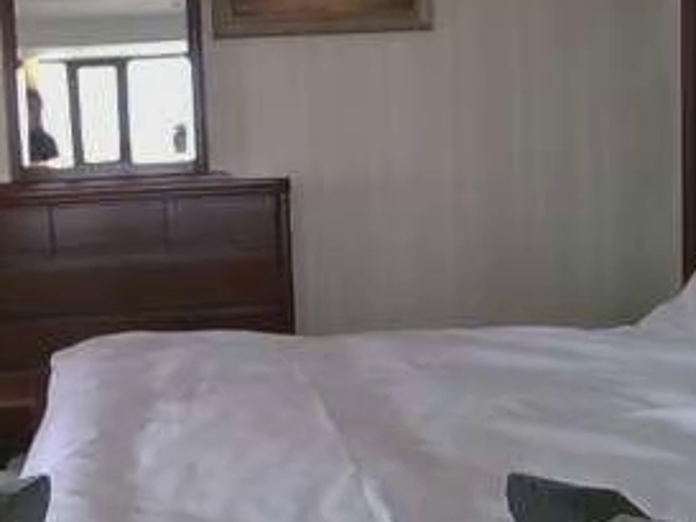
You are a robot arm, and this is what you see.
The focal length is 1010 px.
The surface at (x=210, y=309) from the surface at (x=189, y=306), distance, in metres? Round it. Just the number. 0.07
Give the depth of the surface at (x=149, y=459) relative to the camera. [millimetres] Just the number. 1055
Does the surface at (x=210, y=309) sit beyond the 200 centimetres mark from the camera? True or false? true
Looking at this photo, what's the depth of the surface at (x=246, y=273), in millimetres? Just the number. 3212
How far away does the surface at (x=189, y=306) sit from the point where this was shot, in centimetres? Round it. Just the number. 318
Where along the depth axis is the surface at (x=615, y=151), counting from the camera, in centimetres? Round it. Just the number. 393
